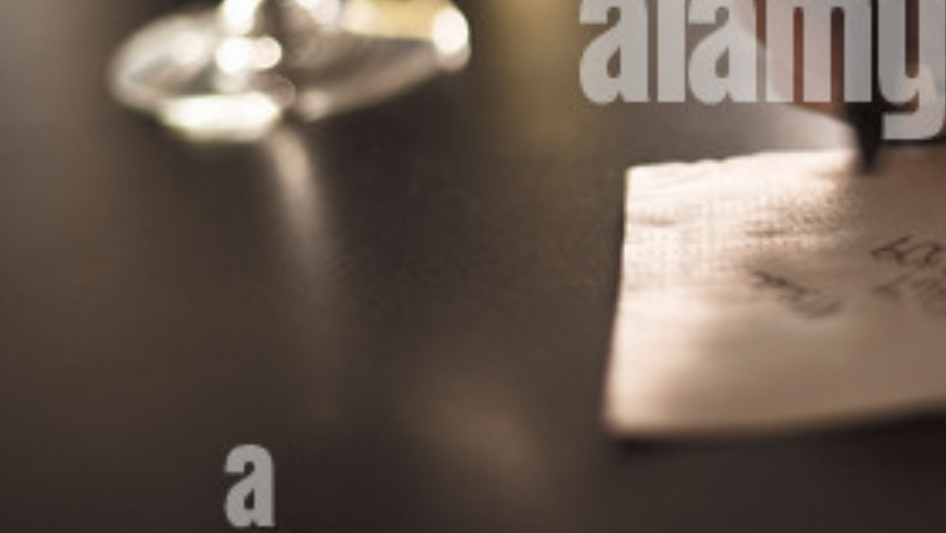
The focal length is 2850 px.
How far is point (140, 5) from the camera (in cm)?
72.6
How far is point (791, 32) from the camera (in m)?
0.603
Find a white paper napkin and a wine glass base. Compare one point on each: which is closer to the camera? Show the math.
White paper napkin: at (890, 273), depth ≈ 53.0 cm
Wine glass base: at (286, 72), depth ≈ 66.5 cm
Comparison: 53.0 < 66.5
Closer: white paper napkin
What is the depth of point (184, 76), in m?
0.667
